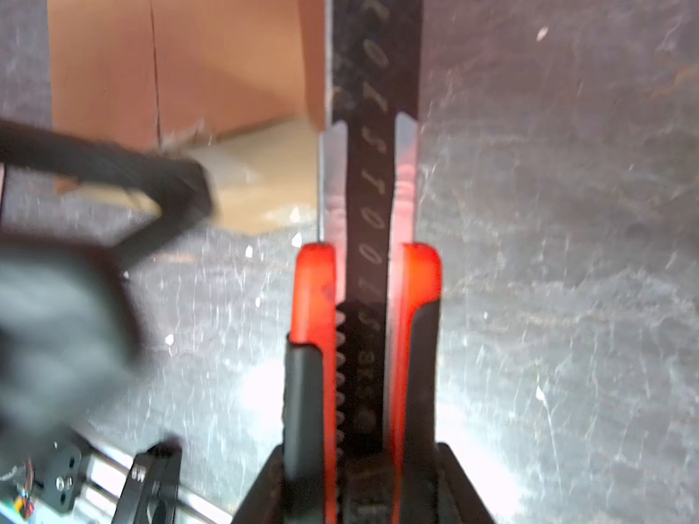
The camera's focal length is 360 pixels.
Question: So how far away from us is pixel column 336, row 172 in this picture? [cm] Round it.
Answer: Maybe 7 centimetres.

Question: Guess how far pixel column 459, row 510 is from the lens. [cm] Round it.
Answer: It's roughly 6 centimetres from the lens.

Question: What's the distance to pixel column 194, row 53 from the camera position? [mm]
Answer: Roughly 153 millimetres from the viewpoint.

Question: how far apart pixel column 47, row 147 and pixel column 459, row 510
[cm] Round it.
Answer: About 12 centimetres, straight-line.

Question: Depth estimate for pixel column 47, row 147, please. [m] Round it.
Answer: I'd estimate 0.09 metres.

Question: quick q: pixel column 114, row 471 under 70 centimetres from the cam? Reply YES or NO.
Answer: YES

